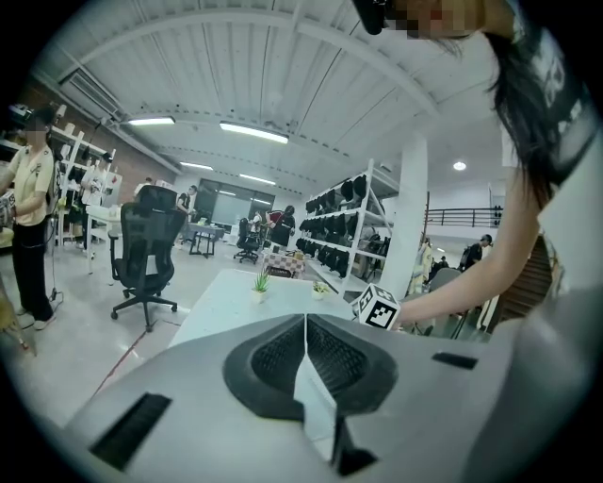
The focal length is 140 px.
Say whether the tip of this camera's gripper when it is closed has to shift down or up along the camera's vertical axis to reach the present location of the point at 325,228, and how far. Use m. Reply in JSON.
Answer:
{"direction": "up", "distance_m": 0.242}

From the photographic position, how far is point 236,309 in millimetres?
405

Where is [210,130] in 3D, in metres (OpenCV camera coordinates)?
(-2.106, -2.551, 2.424)

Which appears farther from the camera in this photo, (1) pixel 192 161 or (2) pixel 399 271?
(1) pixel 192 161

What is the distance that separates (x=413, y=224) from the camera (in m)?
1.31

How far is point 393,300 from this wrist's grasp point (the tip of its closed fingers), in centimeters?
24.5

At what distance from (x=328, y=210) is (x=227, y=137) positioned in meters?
2.96

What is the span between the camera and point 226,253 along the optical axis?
390.9cm

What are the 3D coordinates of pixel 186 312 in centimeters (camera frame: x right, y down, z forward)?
(-121.5, 74.2, 114.7)

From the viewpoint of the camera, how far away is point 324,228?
6.731ft

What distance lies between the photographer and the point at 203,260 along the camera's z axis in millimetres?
2726

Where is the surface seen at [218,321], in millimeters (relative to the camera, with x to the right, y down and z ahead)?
(-231, 218, 326)

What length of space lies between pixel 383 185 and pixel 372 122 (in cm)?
113.9

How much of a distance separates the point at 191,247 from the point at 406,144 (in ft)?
14.71

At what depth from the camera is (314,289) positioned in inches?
25.54

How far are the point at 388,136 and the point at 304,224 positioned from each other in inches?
87.88

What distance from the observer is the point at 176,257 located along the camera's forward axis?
2.42 m

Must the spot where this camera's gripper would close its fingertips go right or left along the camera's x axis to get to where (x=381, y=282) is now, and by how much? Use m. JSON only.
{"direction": "right", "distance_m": 0.880}

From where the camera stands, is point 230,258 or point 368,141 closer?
point 368,141

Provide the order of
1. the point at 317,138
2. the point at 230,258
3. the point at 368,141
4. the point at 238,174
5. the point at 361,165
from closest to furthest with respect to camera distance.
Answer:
the point at 368,141
the point at 317,138
the point at 361,165
the point at 230,258
the point at 238,174

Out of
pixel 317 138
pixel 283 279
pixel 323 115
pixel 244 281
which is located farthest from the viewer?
pixel 317 138

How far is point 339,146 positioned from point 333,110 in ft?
2.94

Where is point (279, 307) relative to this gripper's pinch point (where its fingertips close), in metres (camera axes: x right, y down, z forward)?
(-0.094, 0.190, 0.389)

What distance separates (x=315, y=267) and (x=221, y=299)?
1736 mm

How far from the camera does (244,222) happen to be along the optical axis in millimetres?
3655

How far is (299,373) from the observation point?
0.23 metres
